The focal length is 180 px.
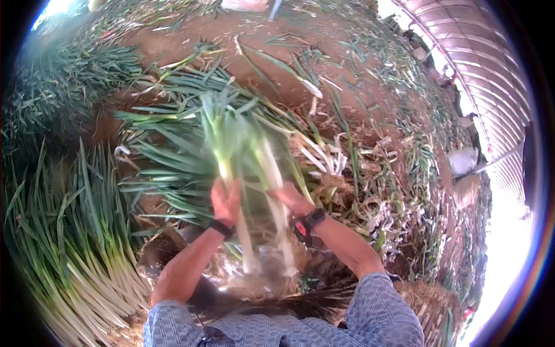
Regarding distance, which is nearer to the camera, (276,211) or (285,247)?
(285,247)

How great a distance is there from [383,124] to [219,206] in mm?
1481

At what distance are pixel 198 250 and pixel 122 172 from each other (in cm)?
72.4

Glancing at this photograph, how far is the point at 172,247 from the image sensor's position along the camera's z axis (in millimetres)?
339

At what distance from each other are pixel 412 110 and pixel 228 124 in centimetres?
225.1

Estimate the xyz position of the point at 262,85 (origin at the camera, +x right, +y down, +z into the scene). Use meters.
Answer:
(-0.023, -0.512, 1.037)

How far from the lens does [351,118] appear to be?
1.14 m

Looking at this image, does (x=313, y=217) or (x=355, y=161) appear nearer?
(x=313, y=217)

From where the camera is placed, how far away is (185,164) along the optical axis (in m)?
0.76

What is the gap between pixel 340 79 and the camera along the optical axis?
1269 millimetres

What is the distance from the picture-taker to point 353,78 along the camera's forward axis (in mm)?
1339

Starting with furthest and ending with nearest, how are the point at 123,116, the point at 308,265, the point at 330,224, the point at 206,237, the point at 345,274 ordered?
the point at 123,116 → the point at 308,265 → the point at 345,274 → the point at 330,224 → the point at 206,237

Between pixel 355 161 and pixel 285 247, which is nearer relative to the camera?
pixel 285 247

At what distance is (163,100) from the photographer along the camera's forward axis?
33.75 inches

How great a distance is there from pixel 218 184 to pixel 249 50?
3.777 feet

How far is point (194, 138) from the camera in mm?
807

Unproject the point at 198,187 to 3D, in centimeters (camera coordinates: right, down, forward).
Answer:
(-30.1, 9.5, 74.8)

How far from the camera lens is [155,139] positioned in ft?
2.54

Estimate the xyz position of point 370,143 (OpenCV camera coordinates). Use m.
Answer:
(0.754, -0.168, 1.109)

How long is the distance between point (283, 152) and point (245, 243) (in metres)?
0.52

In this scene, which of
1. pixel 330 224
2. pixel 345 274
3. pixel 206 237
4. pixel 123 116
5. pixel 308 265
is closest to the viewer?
pixel 206 237

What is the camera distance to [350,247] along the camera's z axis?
13.27 inches

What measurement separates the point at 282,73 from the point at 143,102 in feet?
3.05
